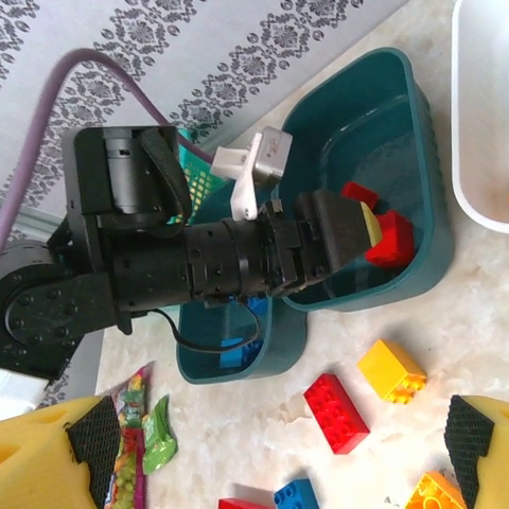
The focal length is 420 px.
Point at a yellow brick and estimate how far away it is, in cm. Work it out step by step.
Position in the image: (390, 370)
Edges: (370, 350), (413, 396)
Size in pixels = √((413 - 370)² + (396 - 350)²) = 63 px
Real size ≈ 5.0 cm
Distance = focal length · real size / size in pixels = 420 · 5.0 / 63 = 33.3 cm
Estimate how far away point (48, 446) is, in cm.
6.8
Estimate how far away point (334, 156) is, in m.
0.488
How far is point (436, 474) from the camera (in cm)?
29.6
